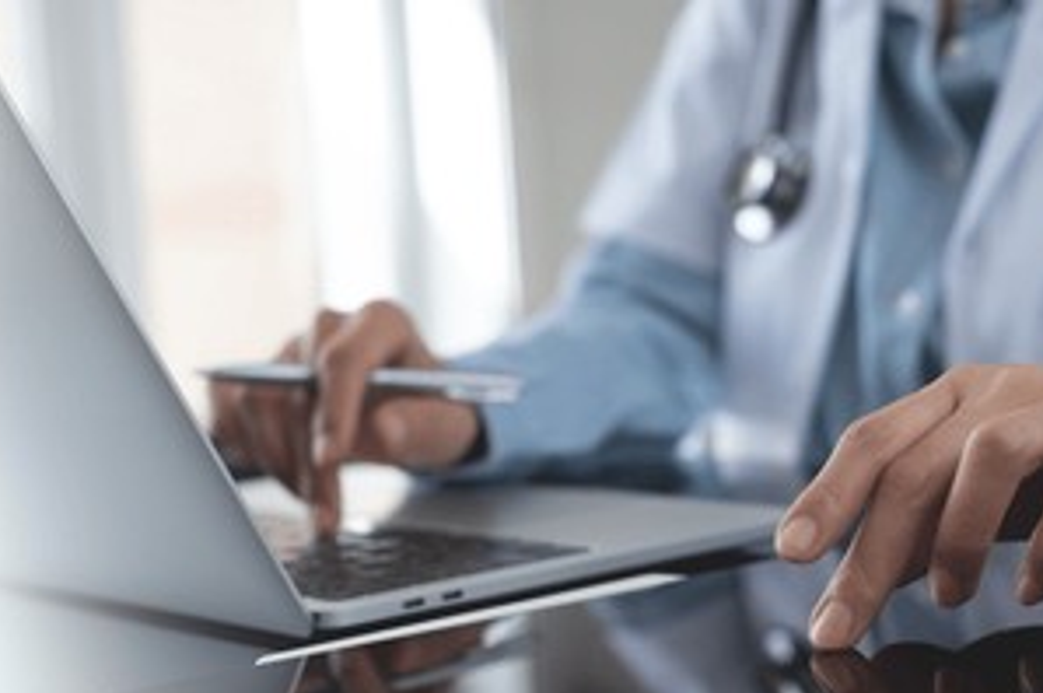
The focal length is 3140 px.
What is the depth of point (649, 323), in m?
1.572
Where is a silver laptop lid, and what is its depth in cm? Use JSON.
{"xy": [54, 369], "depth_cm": 94.0}
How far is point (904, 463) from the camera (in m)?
0.890
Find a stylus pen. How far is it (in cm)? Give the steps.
Position in the image: (386, 379)
Edges: (201, 372), (523, 386)
Apparent size = √((523 − 201)² + (386 − 372)²) = 322 px
Real size ≈ 12.8 cm
Depth = focal length × real size / apparent size = 3140 × 12.8 / 322 = 124.8 cm
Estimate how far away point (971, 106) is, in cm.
148.6
